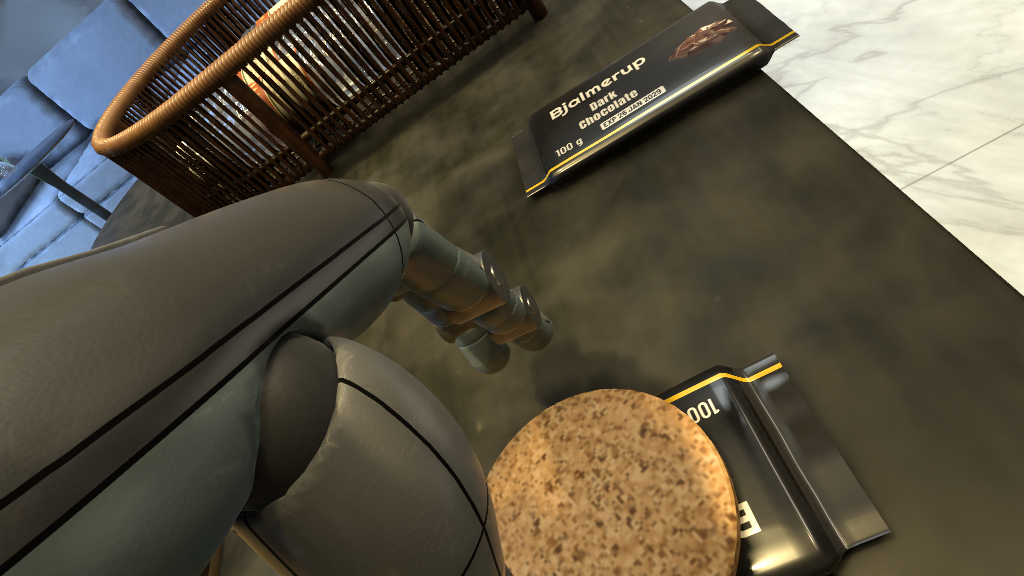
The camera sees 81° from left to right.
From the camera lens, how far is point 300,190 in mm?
118

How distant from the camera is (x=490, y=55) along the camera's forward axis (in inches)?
20.10

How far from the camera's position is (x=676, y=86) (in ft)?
1.083

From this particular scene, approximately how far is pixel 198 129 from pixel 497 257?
307 millimetres

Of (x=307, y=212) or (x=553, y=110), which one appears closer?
(x=307, y=212)

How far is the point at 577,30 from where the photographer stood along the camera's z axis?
45.4cm

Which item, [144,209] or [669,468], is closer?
[669,468]

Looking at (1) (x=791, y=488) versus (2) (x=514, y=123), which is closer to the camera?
(1) (x=791, y=488)

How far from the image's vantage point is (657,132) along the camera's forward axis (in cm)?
33.7

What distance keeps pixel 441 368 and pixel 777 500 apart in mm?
181

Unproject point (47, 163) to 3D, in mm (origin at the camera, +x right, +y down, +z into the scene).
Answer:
(-2741, -735, 3566)

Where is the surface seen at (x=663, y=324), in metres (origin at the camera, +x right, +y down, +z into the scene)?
(0.065, 0.016, 0.261)

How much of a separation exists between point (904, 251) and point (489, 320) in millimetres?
156

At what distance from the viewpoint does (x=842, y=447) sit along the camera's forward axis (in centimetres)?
19.6

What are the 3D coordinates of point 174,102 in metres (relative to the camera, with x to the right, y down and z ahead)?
(-0.265, -0.146, 0.475)

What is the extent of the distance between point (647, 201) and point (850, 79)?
53.22 inches

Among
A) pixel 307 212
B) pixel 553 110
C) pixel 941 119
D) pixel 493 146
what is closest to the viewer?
pixel 307 212

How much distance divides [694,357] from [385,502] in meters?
0.182

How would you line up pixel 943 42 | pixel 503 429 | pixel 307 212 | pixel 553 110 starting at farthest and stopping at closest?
pixel 943 42
pixel 553 110
pixel 503 429
pixel 307 212

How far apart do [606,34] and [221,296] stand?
40.6 cm

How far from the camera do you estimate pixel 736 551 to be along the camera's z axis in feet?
0.591

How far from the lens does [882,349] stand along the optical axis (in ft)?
0.680

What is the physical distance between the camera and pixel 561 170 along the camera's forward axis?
0.345 meters
